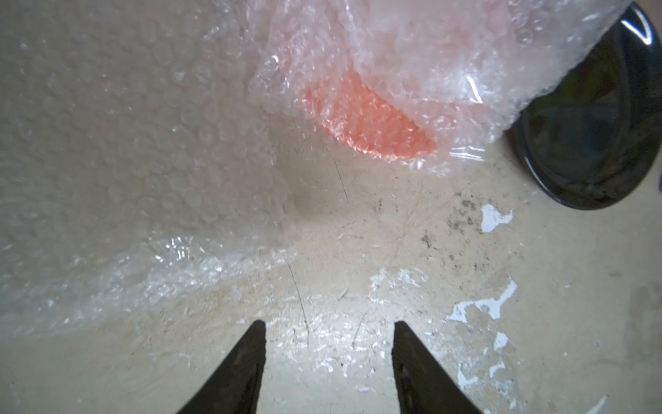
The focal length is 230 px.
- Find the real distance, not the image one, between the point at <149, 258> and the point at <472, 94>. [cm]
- It comes to 19.7 centimeters.
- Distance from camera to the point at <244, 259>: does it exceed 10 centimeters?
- yes
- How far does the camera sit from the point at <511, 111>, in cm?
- Roughly 13.1 centimeters.
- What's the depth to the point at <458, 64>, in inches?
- I'd say 4.2 inches.
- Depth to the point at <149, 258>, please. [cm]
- That's 13.9 centimeters.
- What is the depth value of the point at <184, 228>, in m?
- It's about 0.141 meters away.
